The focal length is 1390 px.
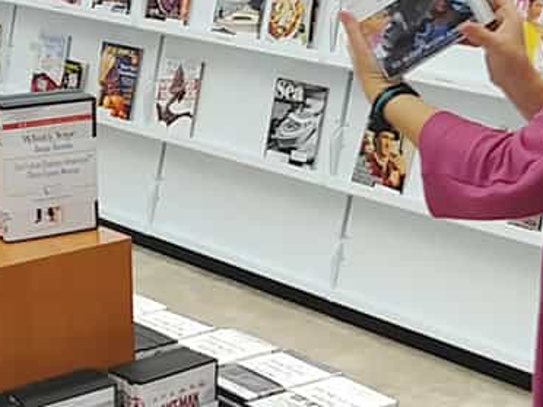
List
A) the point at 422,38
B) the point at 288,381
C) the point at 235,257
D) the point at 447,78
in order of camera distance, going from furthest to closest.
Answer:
the point at 235,257 → the point at 447,78 → the point at 288,381 → the point at 422,38

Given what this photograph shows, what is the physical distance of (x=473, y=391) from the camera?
3.69m

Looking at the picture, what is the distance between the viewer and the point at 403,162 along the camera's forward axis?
3913 mm

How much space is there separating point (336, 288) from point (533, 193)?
2.71 m

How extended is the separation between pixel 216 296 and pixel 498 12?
2.73 meters

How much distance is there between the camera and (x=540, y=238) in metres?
3.52

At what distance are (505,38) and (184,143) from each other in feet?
9.54

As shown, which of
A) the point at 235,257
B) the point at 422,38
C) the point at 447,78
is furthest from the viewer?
the point at 235,257

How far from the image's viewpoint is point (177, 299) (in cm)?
432

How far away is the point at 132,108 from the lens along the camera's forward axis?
477cm

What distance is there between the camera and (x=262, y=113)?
434 centimetres

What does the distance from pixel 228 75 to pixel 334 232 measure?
66cm

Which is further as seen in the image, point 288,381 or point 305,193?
point 305,193

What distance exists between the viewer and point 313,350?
3.94 m

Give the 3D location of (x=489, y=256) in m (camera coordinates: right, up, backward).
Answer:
(0.59, -0.14, -3.77)

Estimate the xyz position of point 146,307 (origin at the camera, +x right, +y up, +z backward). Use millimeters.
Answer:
(-222, -183, -2479)

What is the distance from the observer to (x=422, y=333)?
392 centimetres

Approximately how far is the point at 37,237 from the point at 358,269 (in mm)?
2261

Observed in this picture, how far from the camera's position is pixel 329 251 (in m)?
4.21

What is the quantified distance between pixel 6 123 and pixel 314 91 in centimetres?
235

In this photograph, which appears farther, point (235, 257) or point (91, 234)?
point (235, 257)

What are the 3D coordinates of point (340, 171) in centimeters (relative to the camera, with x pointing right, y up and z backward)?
(20, 9, -407)

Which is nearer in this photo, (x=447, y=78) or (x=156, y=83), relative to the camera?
(x=447, y=78)
